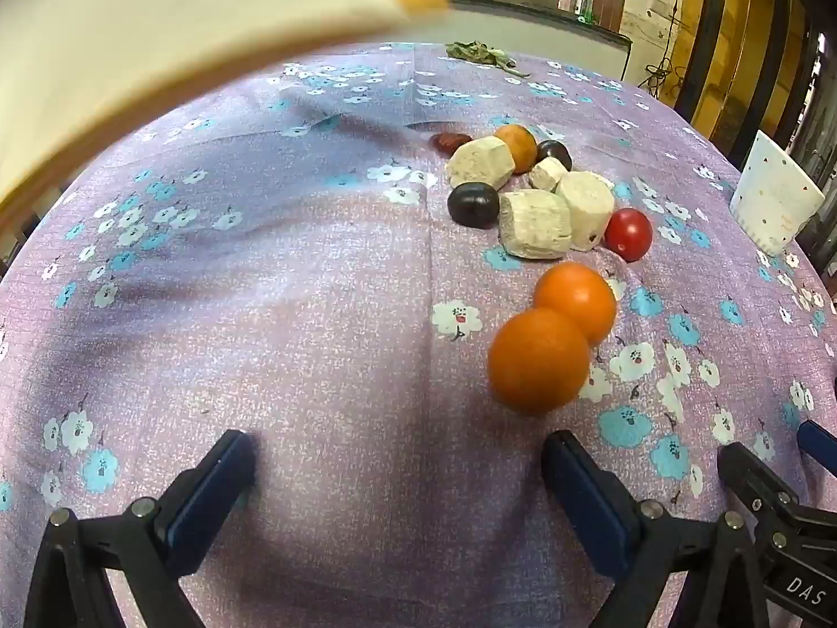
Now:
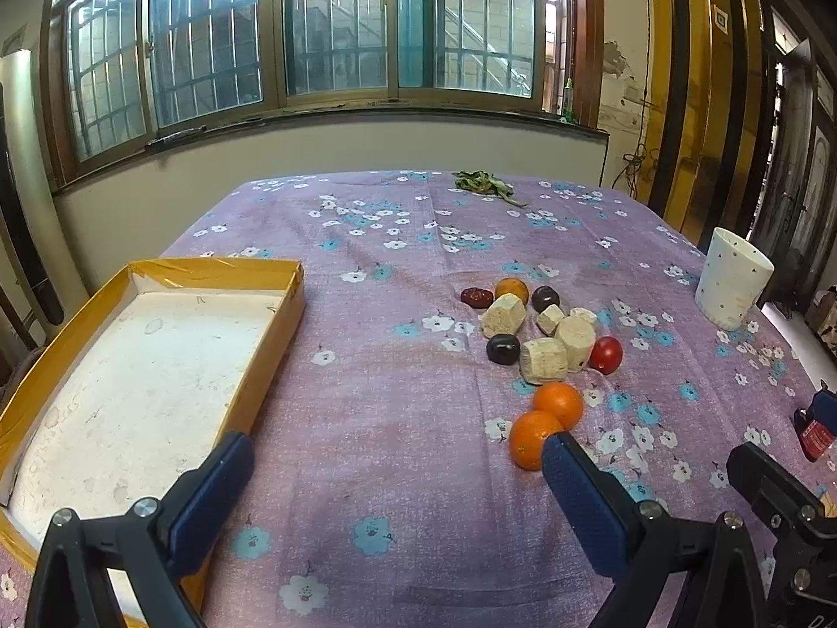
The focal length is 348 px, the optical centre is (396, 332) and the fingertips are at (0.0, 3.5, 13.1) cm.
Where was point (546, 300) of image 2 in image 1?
[543, 152]
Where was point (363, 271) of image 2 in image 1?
[308, 124]
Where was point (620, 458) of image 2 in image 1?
[647, 392]
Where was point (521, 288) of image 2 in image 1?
[509, 133]
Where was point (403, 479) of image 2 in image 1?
[287, 390]
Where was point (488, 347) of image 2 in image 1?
[451, 198]
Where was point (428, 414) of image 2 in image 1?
[345, 290]
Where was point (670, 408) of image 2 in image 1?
[710, 328]
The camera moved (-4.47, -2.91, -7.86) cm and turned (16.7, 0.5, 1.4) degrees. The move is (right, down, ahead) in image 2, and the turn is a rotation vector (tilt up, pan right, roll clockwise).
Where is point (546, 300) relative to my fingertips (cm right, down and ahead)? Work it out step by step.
Match in image 1: (543, 152)
Lens distortion: too large to triangulate
Depth by eye ≈ 29.6 cm
Right of the camera ≈ 13.7 cm
Down from the camera ≈ -3.0 cm
Offset = (right, down, depth) - fingertips = (13.7, -3.0, 29.6) - (0.0, 3.5, 13.1) = (13.7, -6.5, 16.5) cm
If I closed now, would that point be between the fingertips? no
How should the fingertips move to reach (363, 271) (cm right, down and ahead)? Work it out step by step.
Match in image 1: (308, 124)
Lens distortion: too large to triangulate
Depth by eye ≈ 36.4 cm
Right of the camera = (x - centre x) * depth / focal length = (363 - 396) * 36.4 / 348 = -3.5 cm
Down from the camera = (y - centre y) * depth / focal length = (271 - 332) * 36.4 / 348 = -6.4 cm
Offset = (right, down, depth) - fingertips = (-3.5, -6.4, 36.4) - (0.0, 3.5, 13.1) = (-3.5, -9.9, 23.3) cm
If I closed now, would that point be between the fingertips? no
